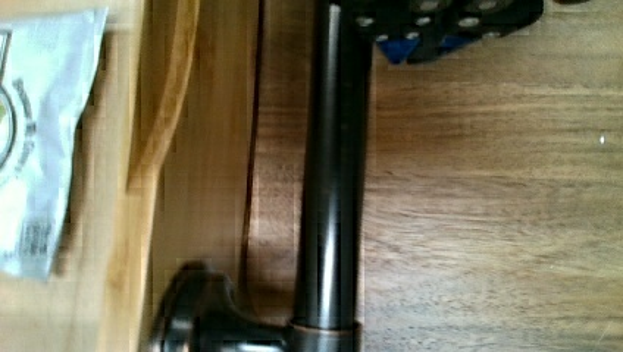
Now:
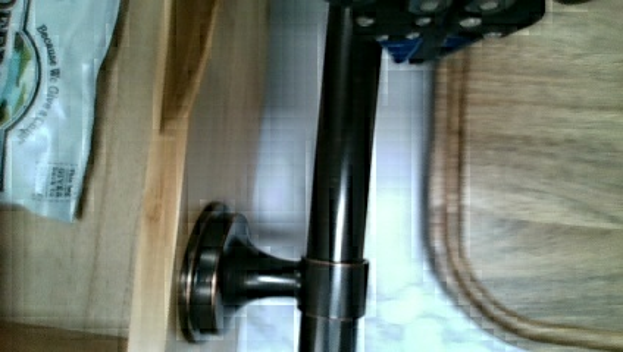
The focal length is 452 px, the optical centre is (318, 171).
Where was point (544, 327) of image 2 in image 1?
out of view
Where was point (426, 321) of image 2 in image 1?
out of view
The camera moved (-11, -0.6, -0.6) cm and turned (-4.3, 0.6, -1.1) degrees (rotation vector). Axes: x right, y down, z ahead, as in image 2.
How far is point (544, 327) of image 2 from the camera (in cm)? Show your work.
Match in image 1: out of view, so can't triangulate
Depth ≈ 23.1 cm
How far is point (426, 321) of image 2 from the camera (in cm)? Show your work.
Match in image 1: out of view, so can't triangulate
Depth ≈ 24.1 cm
